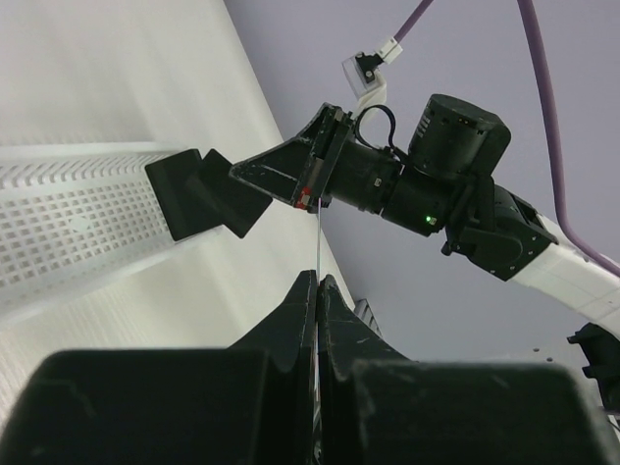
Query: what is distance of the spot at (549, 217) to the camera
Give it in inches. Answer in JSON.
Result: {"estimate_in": 26.7}
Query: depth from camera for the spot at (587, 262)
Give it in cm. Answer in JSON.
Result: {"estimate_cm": 34.1}
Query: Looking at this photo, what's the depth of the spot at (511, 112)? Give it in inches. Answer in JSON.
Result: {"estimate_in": 25.7}
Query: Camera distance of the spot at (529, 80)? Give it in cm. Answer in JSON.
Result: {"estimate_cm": 63.2}
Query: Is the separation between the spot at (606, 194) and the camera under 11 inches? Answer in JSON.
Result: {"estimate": false}
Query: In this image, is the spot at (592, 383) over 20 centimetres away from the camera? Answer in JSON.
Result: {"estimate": true}
